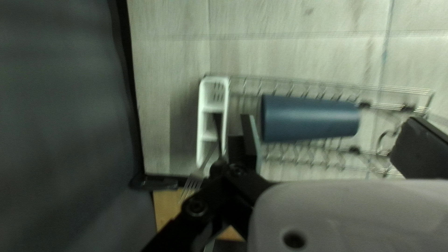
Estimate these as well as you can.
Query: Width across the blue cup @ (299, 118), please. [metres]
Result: about 0.066 metres
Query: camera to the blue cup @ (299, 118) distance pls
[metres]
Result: about 0.396 metres
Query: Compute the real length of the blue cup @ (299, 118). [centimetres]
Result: about 15.4 centimetres
